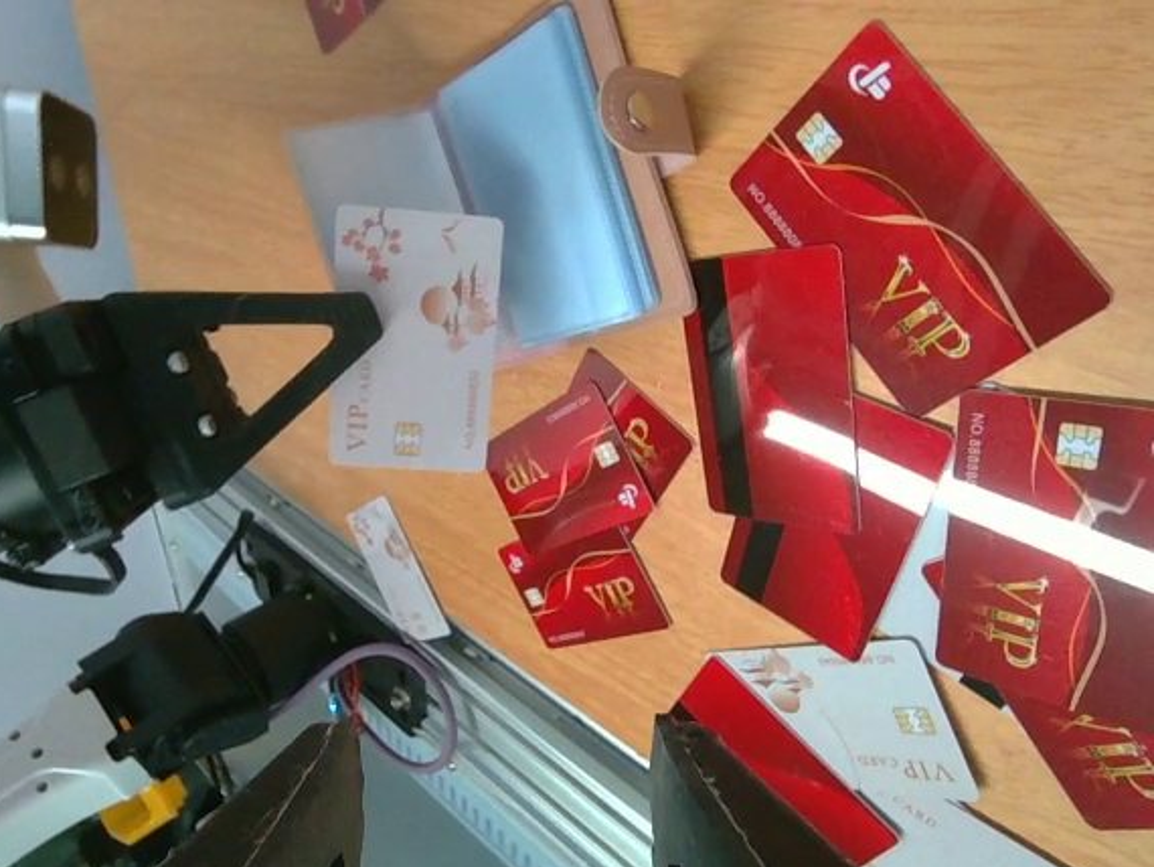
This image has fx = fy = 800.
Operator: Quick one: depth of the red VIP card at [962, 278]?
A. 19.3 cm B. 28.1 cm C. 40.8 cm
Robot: A
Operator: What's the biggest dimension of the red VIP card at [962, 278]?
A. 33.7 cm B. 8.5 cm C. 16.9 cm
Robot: B
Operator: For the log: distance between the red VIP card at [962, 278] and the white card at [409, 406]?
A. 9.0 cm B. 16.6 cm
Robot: B
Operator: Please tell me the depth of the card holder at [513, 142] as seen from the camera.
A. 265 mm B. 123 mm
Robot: A
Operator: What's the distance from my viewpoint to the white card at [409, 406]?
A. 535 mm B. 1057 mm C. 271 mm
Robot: C
